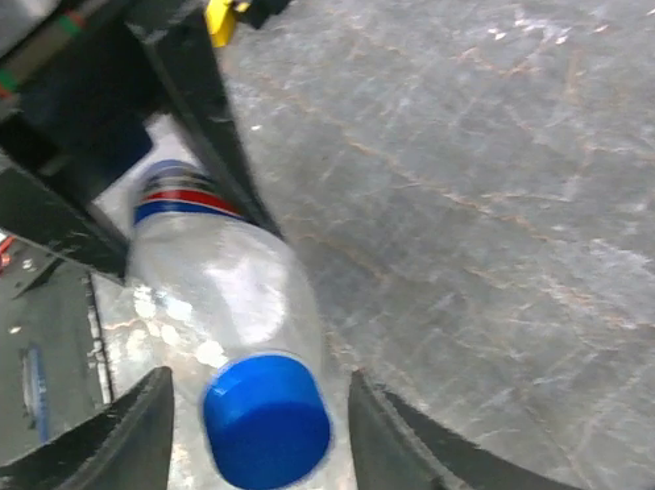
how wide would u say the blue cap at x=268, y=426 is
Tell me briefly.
Around 0.027 m, I'd say.
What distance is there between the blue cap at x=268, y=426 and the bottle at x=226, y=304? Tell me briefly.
0.040 m
